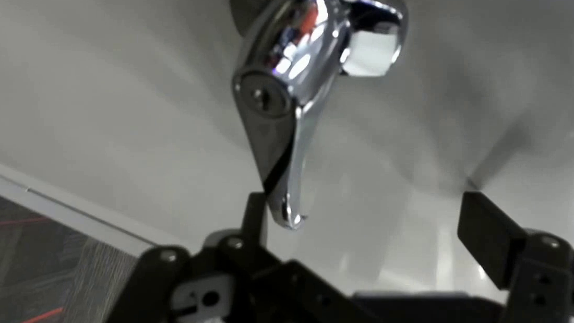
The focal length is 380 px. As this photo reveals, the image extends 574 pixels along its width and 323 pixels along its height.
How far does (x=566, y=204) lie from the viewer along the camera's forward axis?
15.5cm

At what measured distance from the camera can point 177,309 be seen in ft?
0.35

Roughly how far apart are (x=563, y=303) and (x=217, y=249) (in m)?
0.09

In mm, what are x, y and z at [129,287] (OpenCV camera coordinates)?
(-40, 32, 96)

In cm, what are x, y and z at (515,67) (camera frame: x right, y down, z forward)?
(7.4, -3.1, 12.4)

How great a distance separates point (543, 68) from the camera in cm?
12.1

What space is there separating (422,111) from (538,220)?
0.08 metres

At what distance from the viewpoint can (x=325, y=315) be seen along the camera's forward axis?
0.08 meters

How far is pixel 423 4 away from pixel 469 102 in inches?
1.57

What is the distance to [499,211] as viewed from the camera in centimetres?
13.8

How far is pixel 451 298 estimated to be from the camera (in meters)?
0.09

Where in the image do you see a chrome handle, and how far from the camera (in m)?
[288, 54], 0.106 m

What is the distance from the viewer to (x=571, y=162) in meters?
0.14

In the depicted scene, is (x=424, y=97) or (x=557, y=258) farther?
(x=424, y=97)

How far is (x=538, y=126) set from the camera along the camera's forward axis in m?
0.14

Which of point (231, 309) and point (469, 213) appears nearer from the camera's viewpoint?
point (231, 309)

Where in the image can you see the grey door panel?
[111,81]

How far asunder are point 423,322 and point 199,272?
0.06m

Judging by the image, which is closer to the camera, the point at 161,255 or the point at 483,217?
the point at 161,255
